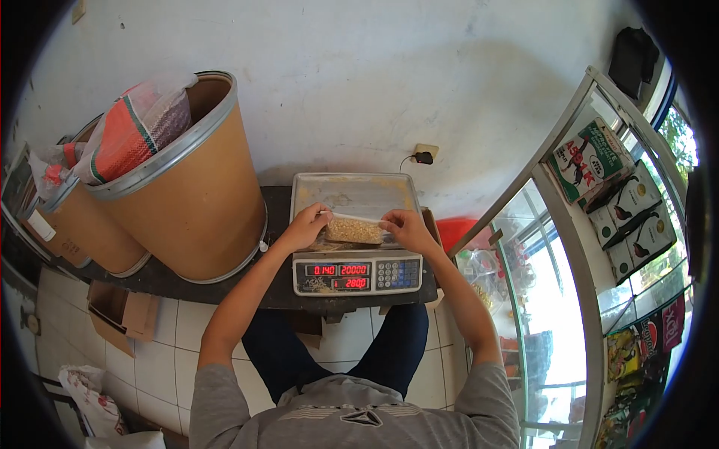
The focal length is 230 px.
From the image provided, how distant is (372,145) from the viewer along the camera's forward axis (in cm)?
66.8

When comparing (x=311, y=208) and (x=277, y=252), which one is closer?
(x=277, y=252)

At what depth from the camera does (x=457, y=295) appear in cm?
40.1

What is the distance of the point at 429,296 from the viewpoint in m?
0.610

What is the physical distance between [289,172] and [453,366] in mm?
1039

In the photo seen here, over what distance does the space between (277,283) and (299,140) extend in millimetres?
409

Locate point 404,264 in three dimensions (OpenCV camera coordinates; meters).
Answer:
(0.128, 0.103, 0.569)

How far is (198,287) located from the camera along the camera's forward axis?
0.537 metres

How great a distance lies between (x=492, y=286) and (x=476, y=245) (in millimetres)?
209

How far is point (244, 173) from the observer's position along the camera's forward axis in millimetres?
444

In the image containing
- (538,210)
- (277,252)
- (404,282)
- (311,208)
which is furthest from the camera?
(538,210)

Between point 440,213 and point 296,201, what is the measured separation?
0.730m

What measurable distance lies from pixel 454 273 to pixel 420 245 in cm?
9.1

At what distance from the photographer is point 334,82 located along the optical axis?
48.5 centimetres

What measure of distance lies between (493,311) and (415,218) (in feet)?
2.076

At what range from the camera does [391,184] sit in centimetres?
63.7

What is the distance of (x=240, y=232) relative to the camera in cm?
48.4

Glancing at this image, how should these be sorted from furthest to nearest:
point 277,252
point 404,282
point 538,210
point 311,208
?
point 538,210, point 404,282, point 311,208, point 277,252

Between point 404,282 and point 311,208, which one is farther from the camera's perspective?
point 404,282

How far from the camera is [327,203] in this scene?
1.961 feet

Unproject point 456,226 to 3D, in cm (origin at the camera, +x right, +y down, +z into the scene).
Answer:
(52.4, 0.9, 108.7)

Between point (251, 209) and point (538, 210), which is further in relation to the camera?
point (538, 210)

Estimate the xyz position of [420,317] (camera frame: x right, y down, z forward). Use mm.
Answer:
(217, 302, 686)
